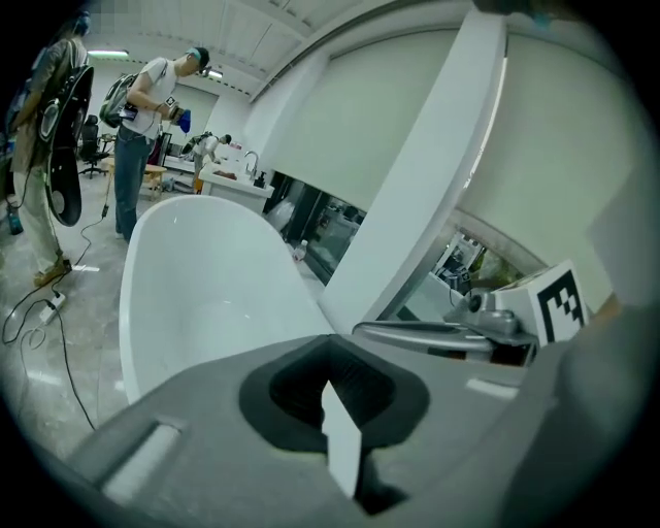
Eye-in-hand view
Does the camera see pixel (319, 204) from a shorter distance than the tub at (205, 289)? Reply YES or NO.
NO
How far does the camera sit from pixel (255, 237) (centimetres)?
About 88.2 centimetres.
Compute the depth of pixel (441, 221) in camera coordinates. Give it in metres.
It's roughly 0.461 metres from the lens.
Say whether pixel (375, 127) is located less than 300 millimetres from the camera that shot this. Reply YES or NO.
NO
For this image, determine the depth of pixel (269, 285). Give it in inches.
Somewhere near 32.1 inches.
